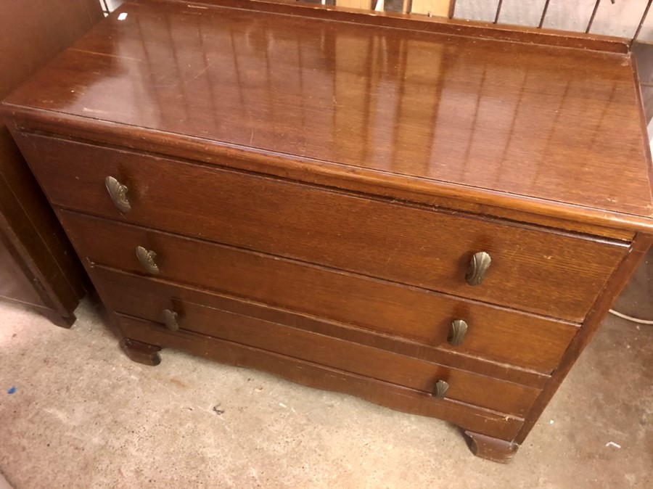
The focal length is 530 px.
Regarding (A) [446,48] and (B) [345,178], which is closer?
(B) [345,178]

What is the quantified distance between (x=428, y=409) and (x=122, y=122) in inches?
32.6

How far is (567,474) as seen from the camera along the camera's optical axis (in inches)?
47.0

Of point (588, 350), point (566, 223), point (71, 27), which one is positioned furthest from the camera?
point (588, 350)

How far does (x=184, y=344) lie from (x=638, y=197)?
3.25ft

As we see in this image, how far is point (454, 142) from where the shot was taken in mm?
774

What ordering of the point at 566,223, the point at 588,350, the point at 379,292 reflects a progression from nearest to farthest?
the point at 566,223 → the point at 379,292 → the point at 588,350

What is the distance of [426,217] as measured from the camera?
766 mm

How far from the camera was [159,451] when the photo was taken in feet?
4.04

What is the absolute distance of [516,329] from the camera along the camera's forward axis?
0.87 m

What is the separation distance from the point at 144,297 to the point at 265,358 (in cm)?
30

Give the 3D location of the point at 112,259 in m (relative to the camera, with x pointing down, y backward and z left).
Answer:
(0.03, -1.09, 0.44)

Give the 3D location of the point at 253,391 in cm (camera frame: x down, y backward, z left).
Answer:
(37, -133, 18)

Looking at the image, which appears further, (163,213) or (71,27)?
(71,27)

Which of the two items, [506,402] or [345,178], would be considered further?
[506,402]

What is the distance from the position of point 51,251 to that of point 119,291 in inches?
10.3

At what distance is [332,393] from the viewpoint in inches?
52.5

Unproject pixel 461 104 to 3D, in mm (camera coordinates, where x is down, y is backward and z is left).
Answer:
(-220, -839, -212)

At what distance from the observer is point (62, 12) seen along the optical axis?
3.69ft

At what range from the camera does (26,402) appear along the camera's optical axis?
4.30ft

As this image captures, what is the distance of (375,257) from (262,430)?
0.63 metres

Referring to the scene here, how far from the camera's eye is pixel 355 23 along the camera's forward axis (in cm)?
102

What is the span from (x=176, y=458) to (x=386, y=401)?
50 centimetres
